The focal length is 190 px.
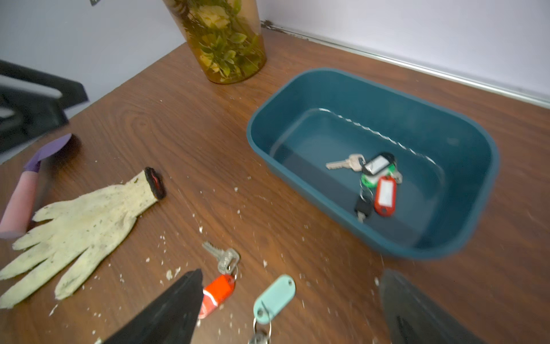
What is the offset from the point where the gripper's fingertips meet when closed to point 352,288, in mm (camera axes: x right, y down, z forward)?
(74, 63, 107)

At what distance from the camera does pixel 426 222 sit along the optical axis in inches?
8.72

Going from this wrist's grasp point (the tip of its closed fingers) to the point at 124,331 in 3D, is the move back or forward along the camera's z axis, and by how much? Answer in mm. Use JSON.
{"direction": "back", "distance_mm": 30}

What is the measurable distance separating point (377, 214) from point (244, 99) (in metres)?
0.32

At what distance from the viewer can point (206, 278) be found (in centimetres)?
23.1

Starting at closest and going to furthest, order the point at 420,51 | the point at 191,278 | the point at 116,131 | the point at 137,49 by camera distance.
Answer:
1. the point at 191,278
2. the point at 420,51
3. the point at 116,131
4. the point at 137,49

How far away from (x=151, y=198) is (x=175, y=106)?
22.6cm

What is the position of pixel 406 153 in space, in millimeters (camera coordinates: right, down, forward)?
(170, -24, 263)

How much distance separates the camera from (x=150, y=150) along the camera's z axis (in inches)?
14.44

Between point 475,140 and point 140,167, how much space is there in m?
0.48

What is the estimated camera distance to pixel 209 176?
31.0 cm

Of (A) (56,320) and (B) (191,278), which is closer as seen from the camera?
(B) (191,278)

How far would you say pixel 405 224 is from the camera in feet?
0.73

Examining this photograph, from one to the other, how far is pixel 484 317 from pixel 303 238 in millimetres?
176

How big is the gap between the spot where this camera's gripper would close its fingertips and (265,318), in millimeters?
136

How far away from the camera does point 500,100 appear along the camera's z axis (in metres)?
0.30

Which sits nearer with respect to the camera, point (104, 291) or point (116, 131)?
point (104, 291)

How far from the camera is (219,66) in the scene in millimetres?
395

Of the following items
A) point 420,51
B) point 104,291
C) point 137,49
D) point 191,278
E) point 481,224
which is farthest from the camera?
point 137,49

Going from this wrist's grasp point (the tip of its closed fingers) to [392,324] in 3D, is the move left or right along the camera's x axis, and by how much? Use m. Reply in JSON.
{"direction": "right", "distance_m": 0.050}

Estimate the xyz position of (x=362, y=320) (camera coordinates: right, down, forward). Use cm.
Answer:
(7.8, 13.5, 18.8)

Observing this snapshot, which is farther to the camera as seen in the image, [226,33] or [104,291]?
[226,33]

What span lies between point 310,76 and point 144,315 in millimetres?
293

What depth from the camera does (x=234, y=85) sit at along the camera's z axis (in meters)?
0.43

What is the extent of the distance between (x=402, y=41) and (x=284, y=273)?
1.399 feet

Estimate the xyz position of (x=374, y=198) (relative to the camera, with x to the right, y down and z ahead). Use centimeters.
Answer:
(11.6, 3.0, 24.2)

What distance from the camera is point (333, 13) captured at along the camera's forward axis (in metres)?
0.40
